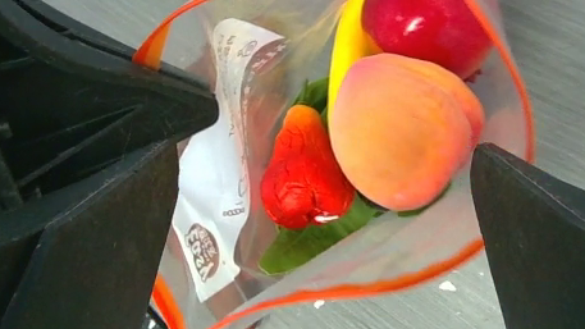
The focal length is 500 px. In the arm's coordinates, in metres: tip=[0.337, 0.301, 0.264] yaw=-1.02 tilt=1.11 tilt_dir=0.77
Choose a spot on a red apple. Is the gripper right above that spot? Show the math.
Red apple: at (417, 17)
Where the gripper would land: (399, 164)
Gap right in the picture ≈ 0.002 m
Gap up in the picture ≈ 0.078 m
Picture right, in the arm's axes = (cos(yaw), sin(yaw)) = (cos(-1.02), sin(-1.02)) = (0.523, -0.852)
Picture up, in the arm's axes = (-sin(yaw), cos(yaw)) = (0.852, 0.523)
Move = gap right × picture right + gap up × picture up = 0.002 × (0.523, -0.852) + 0.078 × (0.852, 0.523) = (0.068, 0.039) m
Goal = tip + move = (0.337, 0.301) + (0.068, 0.039) = (0.405, 0.340) m
Length of the move = √(0.068² + 0.039²) = 0.078 m
Lined up (within 0.02 m)? 0.078 ≥ 0.02, so no
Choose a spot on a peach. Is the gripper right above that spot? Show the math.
Peach: at (406, 122)
Where the gripper would land: (399, 164)
Gap right in the picture ≈ 0.004 m
Gap up in the picture ≈ 0.018 m
Picture right, in the arm's axes = (cos(yaw), sin(yaw)) = (cos(-1.02), sin(-1.02)) = (0.523, -0.852)
Picture up, in the arm's axes = (-sin(yaw), cos(yaw)) = (0.852, 0.523)
Move = gap right × picture right + gap up × picture up = 0.004 × (0.523, -0.852) + 0.018 × (0.852, 0.523) = (0.017, 0.006) m
Goal = tip + move = (0.337, 0.301) + (0.017, 0.006) = (0.354, 0.307) m
Length of the move = √(0.017² + 0.006²) = 0.018 m
Lined up (within 0.02 m)? 0.018 < 0.02, so yes
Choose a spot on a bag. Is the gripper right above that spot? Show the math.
Bag: at (255, 36)
Where the gripper would land: (399, 164)
Gap right in the picture ≈ -0.052 m
Gap up in the picture ≈ 0.054 m
Picture right, in the arm's axes = (cos(yaw), sin(yaw)) = (cos(-1.02), sin(-1.02)) = (0.523, -0.852)
Picture up, in the arm's axes = (-sin(yaw), cos(yaw)) = (0.852, 0.523)
Move = gap right × picture right + gap up × picture up = -0.052 × (0.523, -0.852) + 0.054 × (0.852, 0.523) = (0.019, 0.073) m
Goal = tip + move = (0.337, 0.301) + (0.019, 0.073) = (0.356, 0.374) m
Length of the move = √(0.019² + 0.073²) = 0.075 m
Lined up (within 0.02 m)? 0.075 ≥ 0.02, so no
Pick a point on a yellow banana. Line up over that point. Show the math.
Yellow banana: at (352, 42)
Where the gripper would land: (399, 164)
Gap right in the picture ≈ -0.047 m
Gap up in the picture ≈ 0.078 m
Picture right, in the arm's axes = (cos(yaw), sin(yaw)) = (cos(-1.02), sin(-1.02)) = (0.523, -0.852)
Picture up, in the arm's axes = (-sin(yaw), cos(yaw)) = (0.852, 0.523)
Move = gap right × picture right + gap up × picture up = -0.047 × (0.523, -0.852) + 0.078 × (0.852, 0.523) = (0.042, 0.081) m
Goal = tip + move = (0.337, 0.301) + (0.042, 0.081) = (0.379, 0.382) m
Length of the move = √(0.042² + 0.081²) = 0.091 m
Lined up to begin with (within 0.02 m)? 0.091 ≥ 0.02, so no
